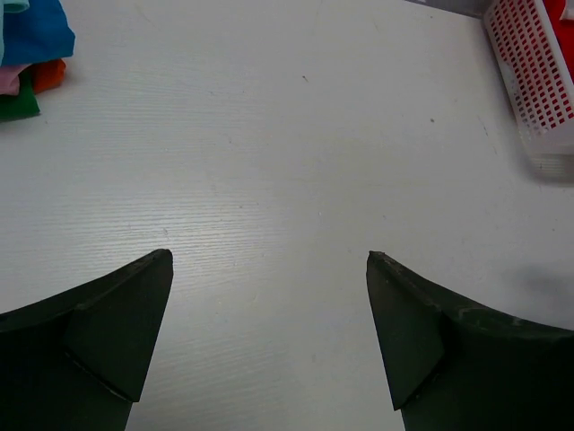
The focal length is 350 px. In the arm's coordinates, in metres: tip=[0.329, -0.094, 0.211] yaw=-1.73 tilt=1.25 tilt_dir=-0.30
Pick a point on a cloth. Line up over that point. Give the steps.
Cloth: pixel (39, 36)
Going straight down, the gripper lands at: (190, 303)
Gap right in the image ≈ -0.146 m
Gap up in the image ≈ 0.192 m
Image right, in the arm's axes = (cos(yaw), sin(yaw)) = (cos(-1.73), sin(-1.73)) = (-0.159, -0.987)
Image up, in the arm's axes = (-sin(yaw), cos(yaw)) = (0.987, -0.159)
Move = gap right × image right + gap up × image up = -0.146 × (-0.159, -0.987) + 0.192 × (0.987, -0.159) = (0.213, 0.114) m
New position = tip + move = (0.329, -0.094) + (0.213, 0.114) = (0.542, 0.020) m
Length of the move = √(0.213² + 0.114²) = 0.242 m
Lined up already (within 0.02 m)? 0.242 ≥ 0.02, so no
